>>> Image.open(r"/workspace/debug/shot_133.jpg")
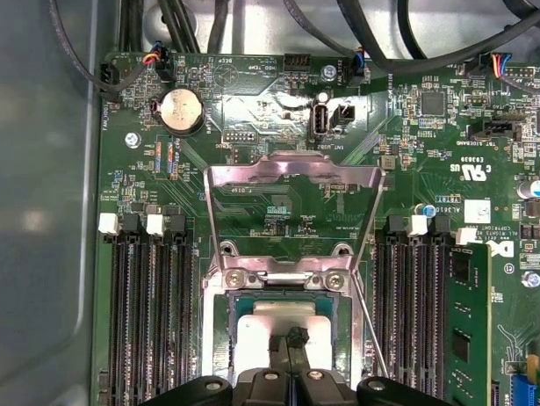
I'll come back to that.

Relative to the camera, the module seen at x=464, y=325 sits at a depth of 0.149 m.
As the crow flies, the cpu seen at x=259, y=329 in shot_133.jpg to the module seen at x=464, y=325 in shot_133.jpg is 0.089 m.
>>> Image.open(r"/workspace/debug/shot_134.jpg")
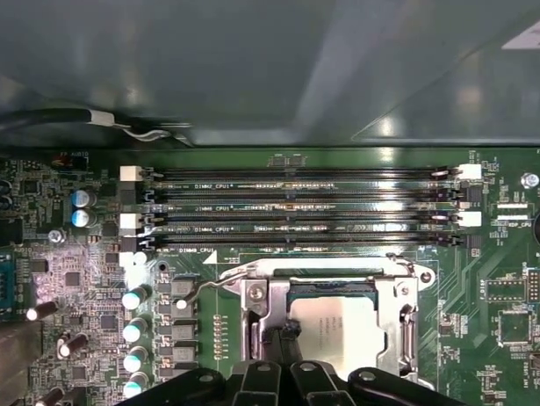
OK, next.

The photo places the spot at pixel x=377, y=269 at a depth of 0.166 m.
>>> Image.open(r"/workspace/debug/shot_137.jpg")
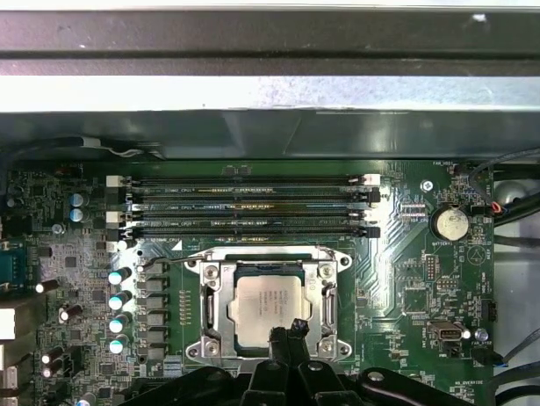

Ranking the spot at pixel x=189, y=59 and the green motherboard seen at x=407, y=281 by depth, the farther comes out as the green motherboard seen at x=407, y=281.
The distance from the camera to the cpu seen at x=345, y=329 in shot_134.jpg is 0.161 m.
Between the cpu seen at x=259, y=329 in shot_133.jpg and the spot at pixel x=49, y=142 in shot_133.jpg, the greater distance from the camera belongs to the cpu seen at x=259, y=329 in shot_133.jpg.
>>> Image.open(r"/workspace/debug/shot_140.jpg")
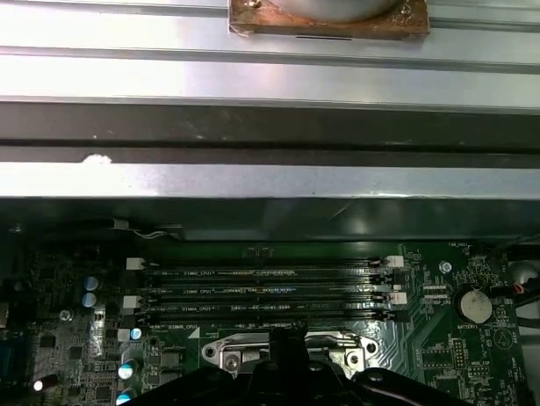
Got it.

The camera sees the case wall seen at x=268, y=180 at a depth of 0.068 m.
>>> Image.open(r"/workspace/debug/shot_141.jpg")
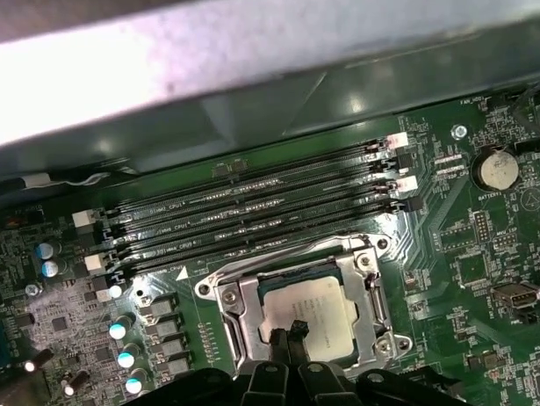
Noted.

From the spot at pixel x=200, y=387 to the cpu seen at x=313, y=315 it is 0.091 m.
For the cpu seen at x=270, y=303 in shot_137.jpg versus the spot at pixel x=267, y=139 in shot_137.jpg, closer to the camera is the spot at pixel x=267, y=139 in shot_137.jpg.
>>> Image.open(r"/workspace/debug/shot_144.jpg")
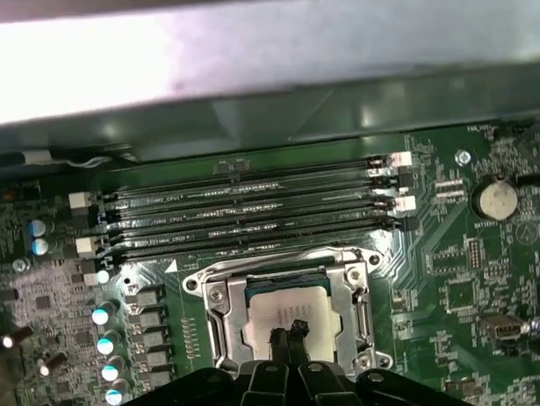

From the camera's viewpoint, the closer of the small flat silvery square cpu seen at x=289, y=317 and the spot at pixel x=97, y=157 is the spot at pixel x=97, y=157.
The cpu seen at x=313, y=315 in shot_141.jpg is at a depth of 0.174 m.
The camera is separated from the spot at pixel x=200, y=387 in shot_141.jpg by 0.092 m.
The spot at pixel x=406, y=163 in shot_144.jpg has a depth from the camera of 0.162 m.
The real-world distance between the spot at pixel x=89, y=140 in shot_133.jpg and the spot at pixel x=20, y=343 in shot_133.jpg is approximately 0.090 m.
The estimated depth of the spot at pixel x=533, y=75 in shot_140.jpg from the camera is 0.281 m.
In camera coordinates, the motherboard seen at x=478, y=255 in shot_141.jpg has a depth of 0.186 m.
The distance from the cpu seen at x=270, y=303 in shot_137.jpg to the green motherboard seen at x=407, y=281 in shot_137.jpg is 0.089 m.
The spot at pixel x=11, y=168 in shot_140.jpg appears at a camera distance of 0.064 m.
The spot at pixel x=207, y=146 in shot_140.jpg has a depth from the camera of 0.068 m.
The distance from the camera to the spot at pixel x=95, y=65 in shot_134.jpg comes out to 0.081 m.
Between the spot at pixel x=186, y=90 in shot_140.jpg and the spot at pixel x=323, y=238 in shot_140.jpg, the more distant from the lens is the spot at pixel x=186, y=90 in shot_140.jpg.
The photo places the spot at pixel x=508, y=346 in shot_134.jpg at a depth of 0.172 m.
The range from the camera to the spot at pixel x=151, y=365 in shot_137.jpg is 0.215 m.
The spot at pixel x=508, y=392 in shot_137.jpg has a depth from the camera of 0.228 m.
